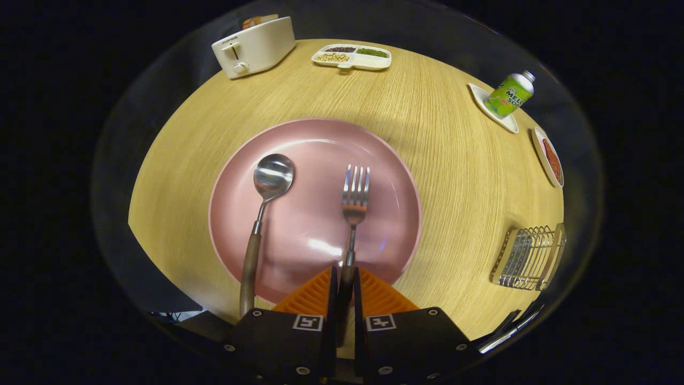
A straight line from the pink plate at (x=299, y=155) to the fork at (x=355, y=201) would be 87 mm long.
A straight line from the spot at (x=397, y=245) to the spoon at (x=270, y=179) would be 152 mm long.
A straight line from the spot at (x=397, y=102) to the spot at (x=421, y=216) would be 212 mm long.
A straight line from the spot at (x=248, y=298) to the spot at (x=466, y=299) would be 271 mm long.
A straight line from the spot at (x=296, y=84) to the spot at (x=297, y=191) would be 234 mm long.
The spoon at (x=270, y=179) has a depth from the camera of 173 mm.
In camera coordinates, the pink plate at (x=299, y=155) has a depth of 189 mm.
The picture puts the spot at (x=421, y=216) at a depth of 157 mm.
